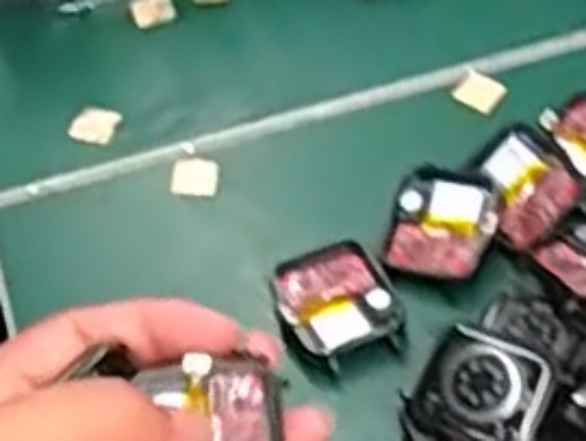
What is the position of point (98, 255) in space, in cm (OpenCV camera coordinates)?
(-7.0, 1.3, 49.9)

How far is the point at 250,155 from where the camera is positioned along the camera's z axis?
1.679 ft

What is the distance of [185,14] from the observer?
563mm

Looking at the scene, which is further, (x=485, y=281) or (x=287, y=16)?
(x=287, y=16)

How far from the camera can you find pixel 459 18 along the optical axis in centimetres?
55.2

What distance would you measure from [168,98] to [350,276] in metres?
0.12

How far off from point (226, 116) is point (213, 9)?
6.2cm

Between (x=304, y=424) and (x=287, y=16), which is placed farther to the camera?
(x=287, y=16)

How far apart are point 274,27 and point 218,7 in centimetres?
2.7

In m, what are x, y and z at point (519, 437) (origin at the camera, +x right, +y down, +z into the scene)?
(0.069, 0.066, 0.401)

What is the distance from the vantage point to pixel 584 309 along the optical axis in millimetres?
424

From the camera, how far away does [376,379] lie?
0.44 m

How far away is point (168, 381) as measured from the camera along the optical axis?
363mm

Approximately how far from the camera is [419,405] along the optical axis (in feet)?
1.35

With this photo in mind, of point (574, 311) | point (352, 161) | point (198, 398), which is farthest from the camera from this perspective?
point (352, 161)

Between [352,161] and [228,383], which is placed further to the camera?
[352,161]

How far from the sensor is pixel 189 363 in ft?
1.18

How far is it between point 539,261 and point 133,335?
0.15 metres

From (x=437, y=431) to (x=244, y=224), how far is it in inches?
5.03

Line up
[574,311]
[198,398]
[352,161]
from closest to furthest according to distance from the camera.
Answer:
1. [198,398]
2. [574,311]
3. [352,161]

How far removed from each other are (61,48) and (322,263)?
159 mm

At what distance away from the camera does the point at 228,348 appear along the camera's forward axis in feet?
1.20

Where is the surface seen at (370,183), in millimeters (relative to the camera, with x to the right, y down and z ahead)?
(29, -14, 509)
